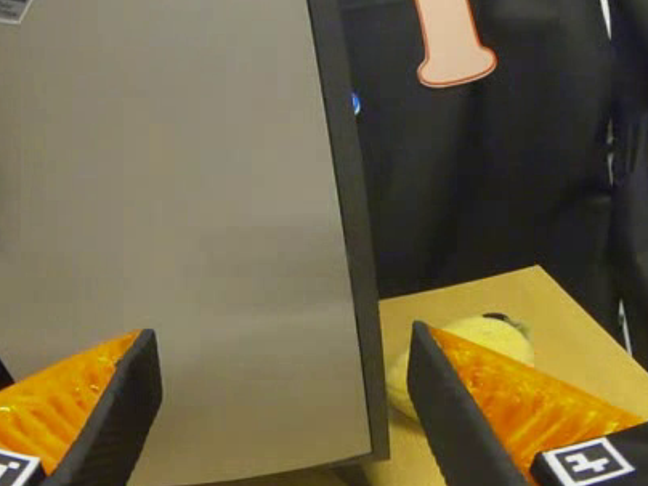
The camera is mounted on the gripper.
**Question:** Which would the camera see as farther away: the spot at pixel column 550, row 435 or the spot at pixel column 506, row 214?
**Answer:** spot at pixel column 506, row 214

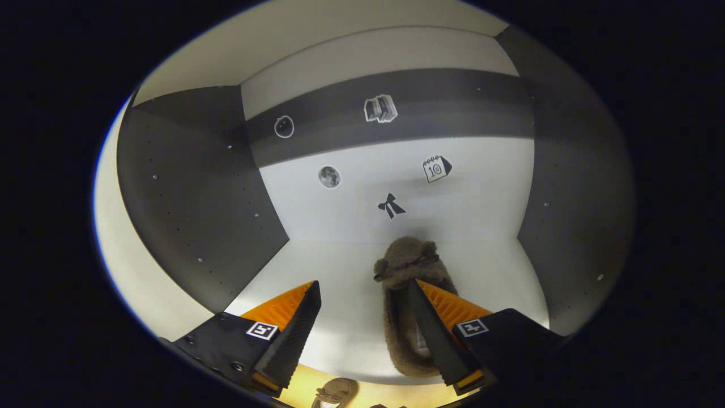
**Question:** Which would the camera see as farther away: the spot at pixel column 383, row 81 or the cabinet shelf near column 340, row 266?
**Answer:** cabinet shelf near column 340, row 266

